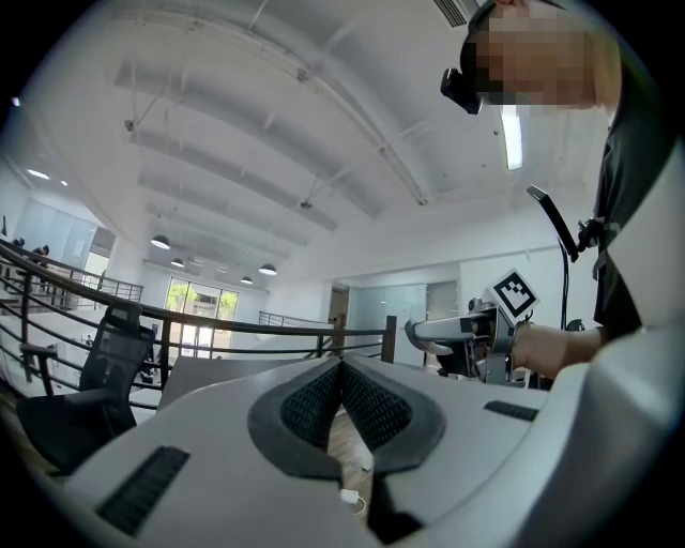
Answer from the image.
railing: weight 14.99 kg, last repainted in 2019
**Measure the dark metal railing at [268, 330] to the spot at pixel [452, 278], straight line. In m, please. A rough figure will do.**
4.8 m

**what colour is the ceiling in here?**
white

**camera to the dark metal railing at [268, 330] distance pls
In m, please. A rough figure will do.**
1.4 m

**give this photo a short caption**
gripper view of a bright upstairs workspace

**How far from the camera would you say the spot at pixel [246, 150] is, in m? A rough figure will do.**
2.3 m

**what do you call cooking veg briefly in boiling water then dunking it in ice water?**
blanching

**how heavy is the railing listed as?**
14.99 kg

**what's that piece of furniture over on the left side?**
it's an office chair with a mesh back.

